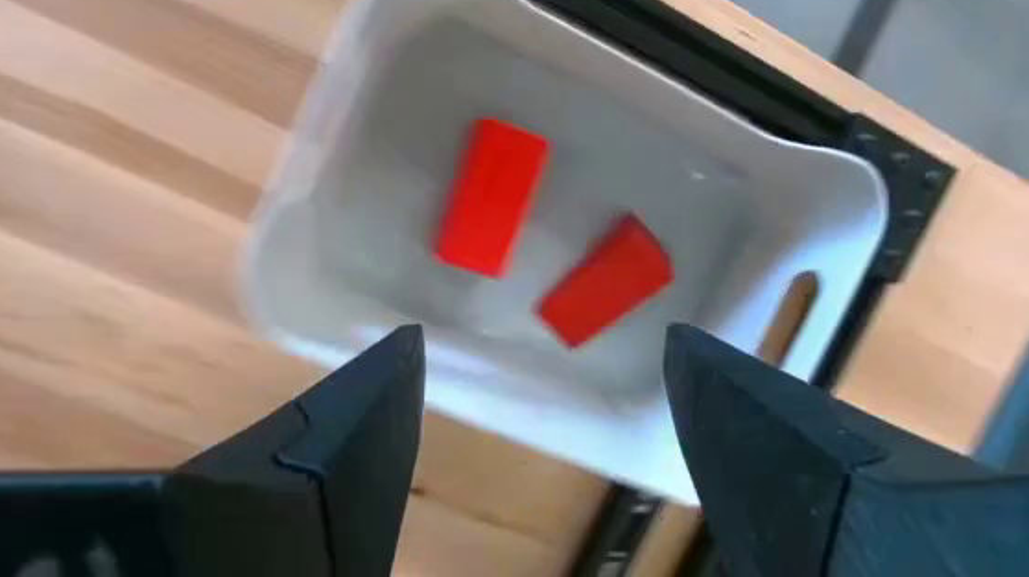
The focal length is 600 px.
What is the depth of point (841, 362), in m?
0.296
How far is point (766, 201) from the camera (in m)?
0.275
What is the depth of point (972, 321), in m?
0.326
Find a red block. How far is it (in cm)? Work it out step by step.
Position in the image: (620, 273)
Edge pixels: (559, 336), (656, 239)
Apparent size = sqrt((656 - 559)**2 + (336 - 239)**2) = 137 px
Actual size ~ 6.5 cm
Depth = focal length * actual size / apparent size = 600 * 6.5 / 137 = 28.5 cm
